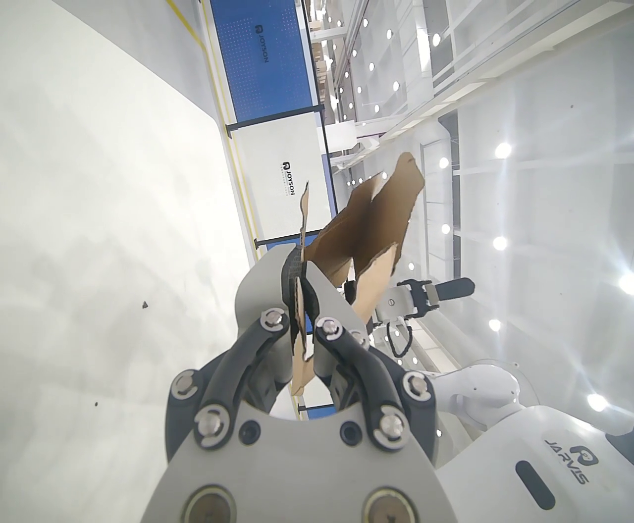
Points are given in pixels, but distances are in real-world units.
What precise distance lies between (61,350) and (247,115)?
126.47 inches

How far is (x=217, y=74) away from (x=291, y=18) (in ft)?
3.341

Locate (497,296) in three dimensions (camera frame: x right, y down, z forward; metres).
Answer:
(3.527, 0.554, 4.161)

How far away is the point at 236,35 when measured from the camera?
250.4 cm

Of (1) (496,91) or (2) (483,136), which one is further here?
(2) (483,136)

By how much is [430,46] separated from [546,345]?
5443mm

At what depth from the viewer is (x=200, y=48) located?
7.424ft

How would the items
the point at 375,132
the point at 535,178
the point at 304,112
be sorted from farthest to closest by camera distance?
the point at 375,132, the point at 535,178, the point at 304,112

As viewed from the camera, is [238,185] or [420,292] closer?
[420,292]

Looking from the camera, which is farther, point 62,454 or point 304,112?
point 304,112

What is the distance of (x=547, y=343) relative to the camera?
340.1 cm

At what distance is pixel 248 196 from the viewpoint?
9.931ft

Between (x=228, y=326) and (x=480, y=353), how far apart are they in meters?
5.948

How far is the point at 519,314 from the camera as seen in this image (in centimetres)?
379.8

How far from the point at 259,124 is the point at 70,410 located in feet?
10.460

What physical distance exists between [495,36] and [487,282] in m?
3.823

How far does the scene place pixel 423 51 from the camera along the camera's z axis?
4033mm

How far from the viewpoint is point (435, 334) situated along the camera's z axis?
5.746 meters

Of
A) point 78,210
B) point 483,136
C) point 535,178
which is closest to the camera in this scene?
point 78,210

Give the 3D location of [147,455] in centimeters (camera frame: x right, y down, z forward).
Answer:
(-14.7, 18.0, 21.1)

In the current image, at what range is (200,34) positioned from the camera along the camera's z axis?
7.660 feet

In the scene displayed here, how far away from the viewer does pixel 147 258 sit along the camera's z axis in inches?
10.27

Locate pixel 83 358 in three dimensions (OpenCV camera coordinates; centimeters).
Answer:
(-16.7, 7.1, 17.0)
